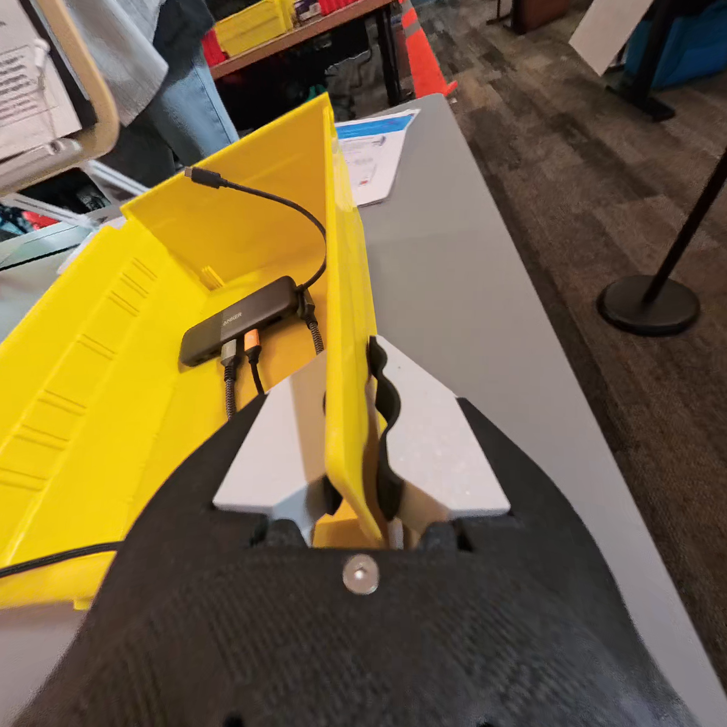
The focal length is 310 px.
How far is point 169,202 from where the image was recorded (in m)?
0.270

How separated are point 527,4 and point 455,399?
4483mm

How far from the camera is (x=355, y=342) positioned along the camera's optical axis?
116 mm

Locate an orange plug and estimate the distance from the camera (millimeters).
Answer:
[251, 340], 234 millimeters

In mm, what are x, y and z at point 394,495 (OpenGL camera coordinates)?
(7, -31, -73)

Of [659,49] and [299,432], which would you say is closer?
[299,432]

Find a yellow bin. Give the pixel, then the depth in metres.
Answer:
(98, 354), 0.214 metres

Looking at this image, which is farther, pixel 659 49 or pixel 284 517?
pixel 659 49

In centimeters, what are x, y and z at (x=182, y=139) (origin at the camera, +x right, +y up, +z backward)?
(-52.4, 64.9, -88.4)

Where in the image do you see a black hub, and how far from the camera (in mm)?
(244, 319), 250 mm

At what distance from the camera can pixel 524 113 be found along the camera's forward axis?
6.378 feet

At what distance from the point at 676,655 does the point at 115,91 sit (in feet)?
3.847

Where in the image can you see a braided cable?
(314, 334)

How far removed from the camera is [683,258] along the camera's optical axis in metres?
1.021

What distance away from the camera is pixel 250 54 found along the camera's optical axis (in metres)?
1.253

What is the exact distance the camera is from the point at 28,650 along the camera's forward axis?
0.172m

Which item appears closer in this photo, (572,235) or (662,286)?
(662,286)

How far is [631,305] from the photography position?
93.9 centimetres

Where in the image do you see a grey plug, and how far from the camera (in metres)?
(229, 348), 0.242 metres

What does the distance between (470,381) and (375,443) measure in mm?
103

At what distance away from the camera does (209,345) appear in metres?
0.254

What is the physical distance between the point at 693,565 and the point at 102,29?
1667mm
